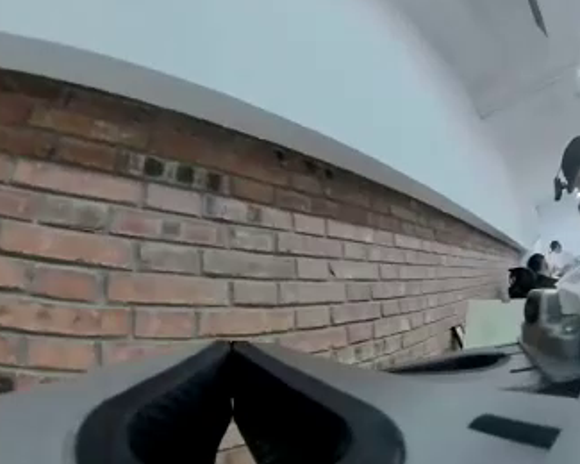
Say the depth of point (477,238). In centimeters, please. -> Maybe 178.9 cm.
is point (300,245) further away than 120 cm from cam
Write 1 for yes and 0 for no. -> 0
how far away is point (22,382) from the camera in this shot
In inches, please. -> I'd say 10.2 in.
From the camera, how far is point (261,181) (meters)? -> Its depth is about 0.636 m.
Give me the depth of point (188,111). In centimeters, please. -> I'd say 47.2 cm.
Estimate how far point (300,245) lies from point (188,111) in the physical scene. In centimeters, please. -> The distance is about 41.0 cm.
